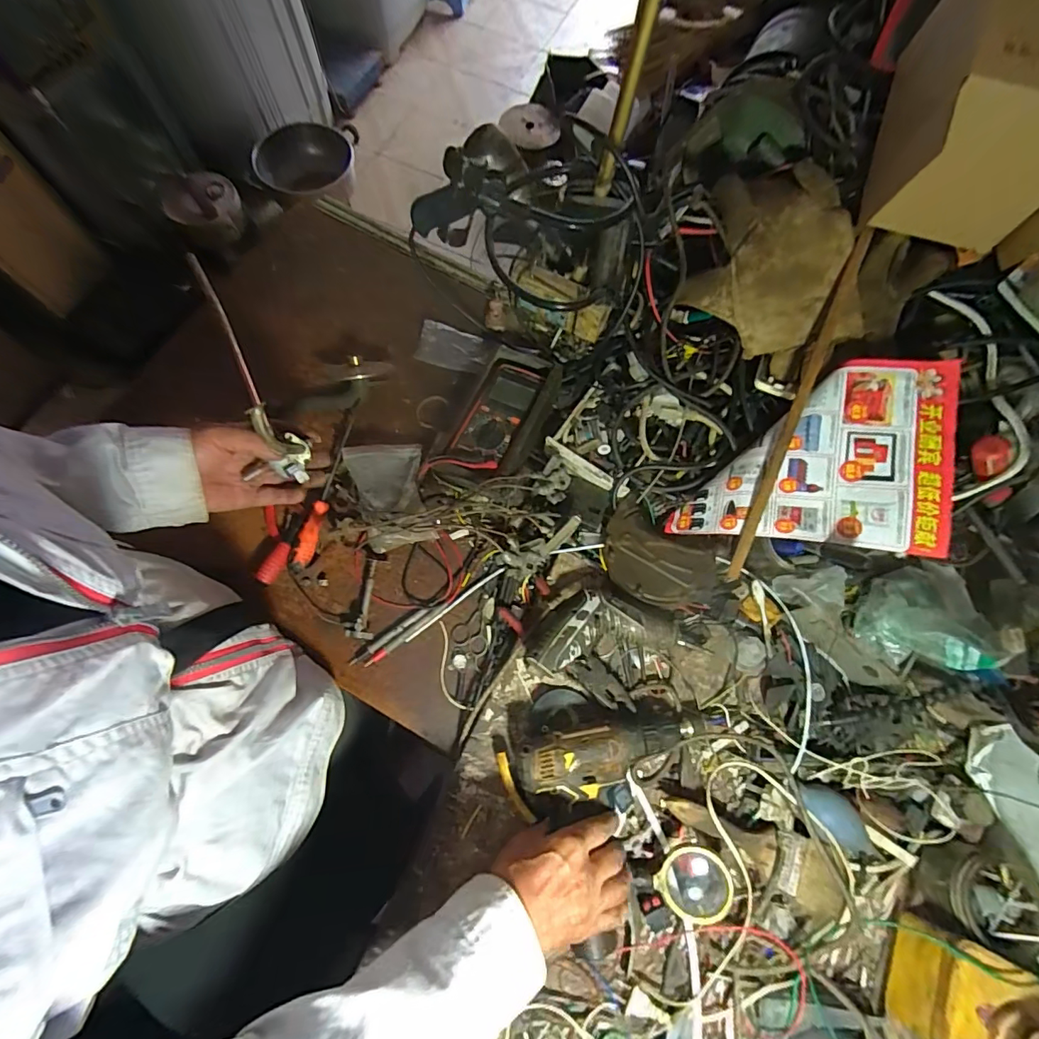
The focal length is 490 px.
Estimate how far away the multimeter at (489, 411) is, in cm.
67.2
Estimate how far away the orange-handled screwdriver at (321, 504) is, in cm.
64.9
